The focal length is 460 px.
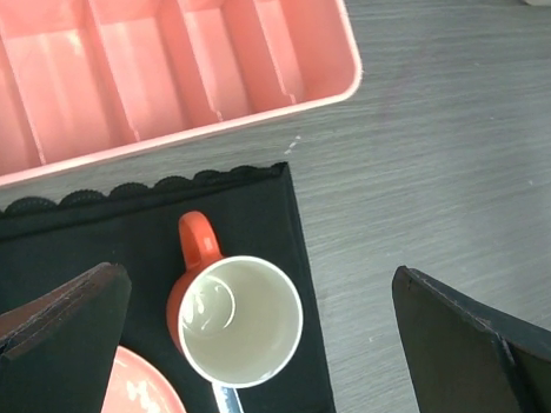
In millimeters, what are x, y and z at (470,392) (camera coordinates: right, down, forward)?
(40, 38, 94)

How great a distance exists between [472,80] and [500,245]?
0.189 metres

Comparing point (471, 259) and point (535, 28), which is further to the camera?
point (535, 28)

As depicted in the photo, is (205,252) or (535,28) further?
(535,28)

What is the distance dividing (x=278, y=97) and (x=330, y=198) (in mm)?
120

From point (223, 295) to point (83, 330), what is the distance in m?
0.270

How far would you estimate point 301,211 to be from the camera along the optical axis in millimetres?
431

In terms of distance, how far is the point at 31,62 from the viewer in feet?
1.153

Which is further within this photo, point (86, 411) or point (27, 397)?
point (86, 411)

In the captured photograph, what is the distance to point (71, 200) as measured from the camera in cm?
35.7

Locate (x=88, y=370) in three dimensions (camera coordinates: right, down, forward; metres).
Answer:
(-0.048, 0.042, 0.116)

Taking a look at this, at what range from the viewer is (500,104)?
0.540m

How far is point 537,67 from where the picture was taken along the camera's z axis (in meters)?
0.569

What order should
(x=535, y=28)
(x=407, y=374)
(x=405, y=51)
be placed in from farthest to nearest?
(x=535, y=28) > (x=405, y=51) > (x=407, y=374)

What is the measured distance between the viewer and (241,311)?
37.0cm

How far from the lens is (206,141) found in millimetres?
403

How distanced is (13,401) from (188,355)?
0.203 m

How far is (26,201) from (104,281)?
0.259m

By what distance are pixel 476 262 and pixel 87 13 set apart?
0.447 m

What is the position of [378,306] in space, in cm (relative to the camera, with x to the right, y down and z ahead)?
(10.1, 9.9, 45.5)

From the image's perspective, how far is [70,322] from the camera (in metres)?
0.104

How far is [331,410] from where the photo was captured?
1.374ft

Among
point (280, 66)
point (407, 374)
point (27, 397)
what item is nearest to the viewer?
point (27, 397)
